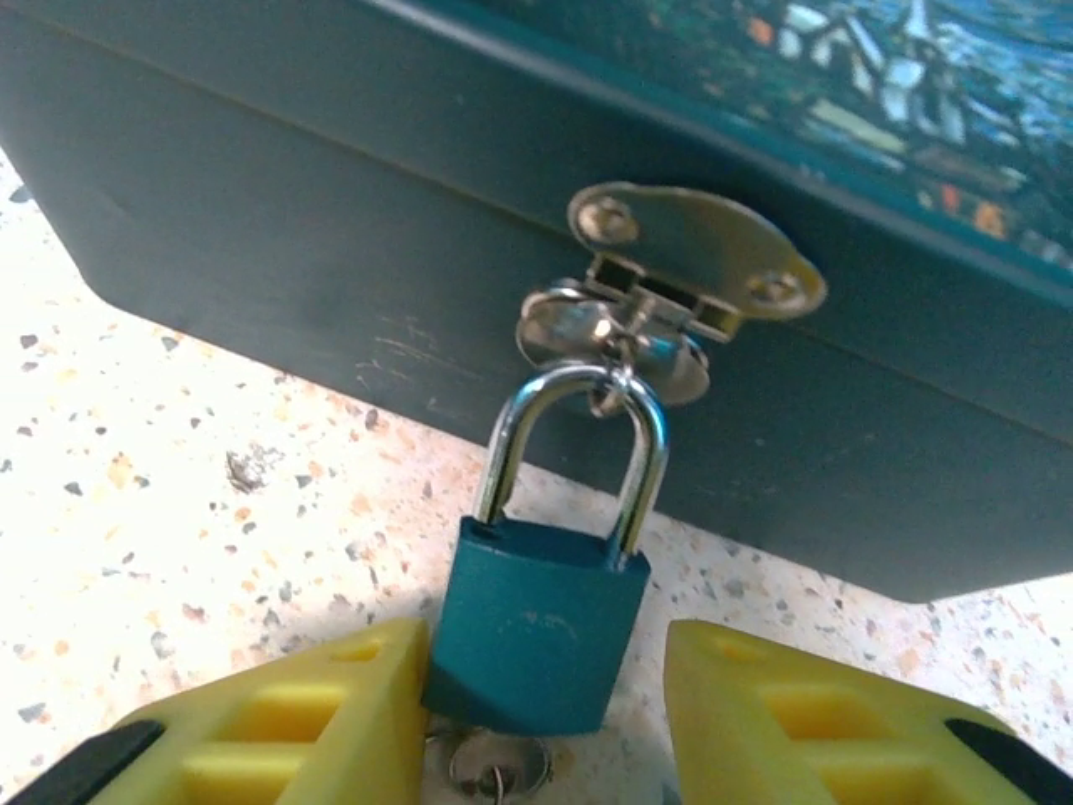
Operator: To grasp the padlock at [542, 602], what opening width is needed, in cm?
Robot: Roughly 2.5 centimetres.
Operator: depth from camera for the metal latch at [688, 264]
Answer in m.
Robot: About 0.059 metres from the camera.
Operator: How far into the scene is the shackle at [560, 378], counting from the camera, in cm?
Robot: It's roughly 7.7 centimetres from the lens.
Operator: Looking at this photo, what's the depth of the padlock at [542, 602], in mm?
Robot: The padlock at [542, 602] sits about 81 millimetres away.
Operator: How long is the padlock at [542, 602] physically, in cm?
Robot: It's about 4.8 centimetres long.
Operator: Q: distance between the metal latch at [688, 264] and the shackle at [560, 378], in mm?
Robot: About 23 millimetres, straight-line.
